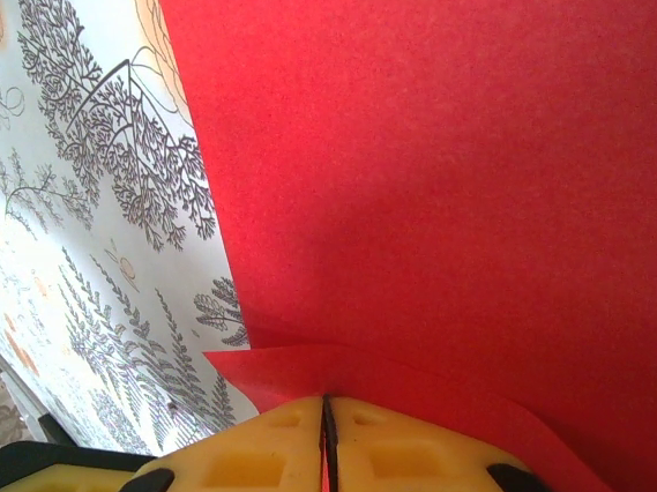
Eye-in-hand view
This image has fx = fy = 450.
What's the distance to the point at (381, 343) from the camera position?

Around 7.7 cm.

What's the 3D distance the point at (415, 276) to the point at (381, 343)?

Around 1.7 cm.

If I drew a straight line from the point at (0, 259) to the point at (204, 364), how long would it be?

Around 22.2 cm.

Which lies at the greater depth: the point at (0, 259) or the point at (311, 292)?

The point at (0, 259).

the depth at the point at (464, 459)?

Around 6.4 cm.

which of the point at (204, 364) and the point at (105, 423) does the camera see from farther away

The point at (105, 423).

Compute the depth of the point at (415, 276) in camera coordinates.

Around 6.6 cm.

